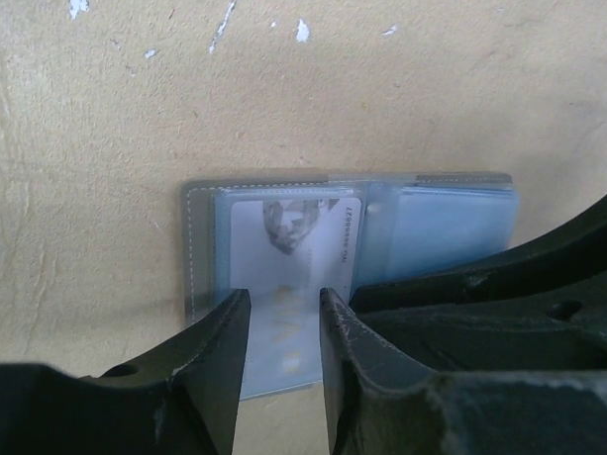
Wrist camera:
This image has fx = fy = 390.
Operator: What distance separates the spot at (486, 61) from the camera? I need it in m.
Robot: The camera is 0.172 metres from the spot at (486, 61).
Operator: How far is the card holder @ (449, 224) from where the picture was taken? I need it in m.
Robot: It's about 0.171 metres away.
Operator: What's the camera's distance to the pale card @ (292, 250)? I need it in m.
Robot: The depth is 0.157 metres.
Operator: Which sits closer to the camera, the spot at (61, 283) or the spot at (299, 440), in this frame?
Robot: The spot at (61, 283) sits closer.
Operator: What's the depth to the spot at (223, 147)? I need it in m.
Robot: Roughly 0.142 metres from the viewpoint.
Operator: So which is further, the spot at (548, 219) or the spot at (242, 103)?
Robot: The spot at (548, 219) sits farther back.
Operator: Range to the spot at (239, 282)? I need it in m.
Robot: I'd say 0.157 metres.
